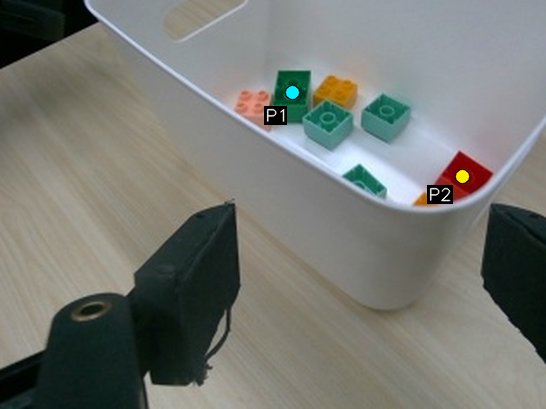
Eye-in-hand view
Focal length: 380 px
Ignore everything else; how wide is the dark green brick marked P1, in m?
Roughly 0.032 m.
